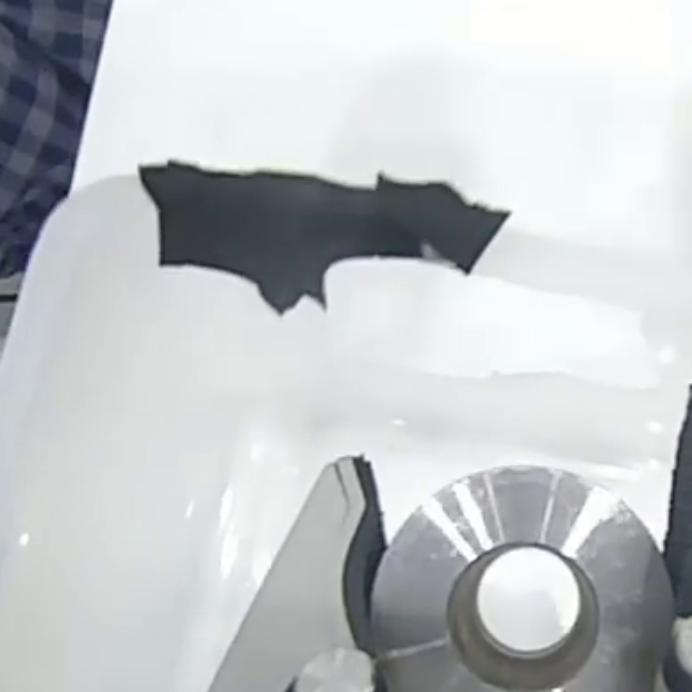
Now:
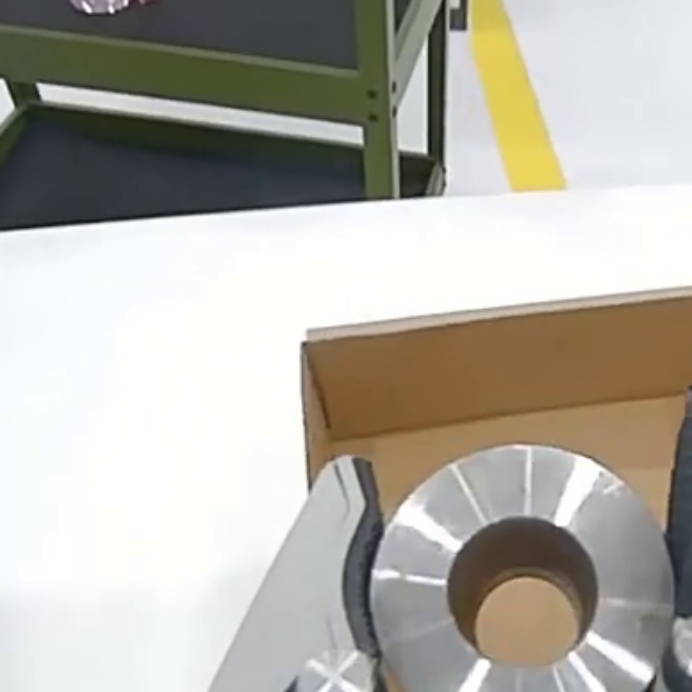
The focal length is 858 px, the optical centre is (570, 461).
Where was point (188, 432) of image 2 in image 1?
out of view
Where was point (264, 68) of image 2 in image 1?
out of view
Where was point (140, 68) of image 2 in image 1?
out of view
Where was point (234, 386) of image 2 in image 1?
out of view
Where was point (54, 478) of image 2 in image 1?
out of view
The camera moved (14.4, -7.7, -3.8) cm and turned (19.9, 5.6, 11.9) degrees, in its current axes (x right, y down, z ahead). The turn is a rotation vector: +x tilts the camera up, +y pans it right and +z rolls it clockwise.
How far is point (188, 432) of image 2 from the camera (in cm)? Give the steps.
Match in image 1: out of view, so can't triangulate
Depth by eye ≈ 39.1 cm
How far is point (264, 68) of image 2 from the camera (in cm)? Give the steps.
Match in image 1: out of view, so can't triangulate
Depth by eye ≈ 80.4 cm
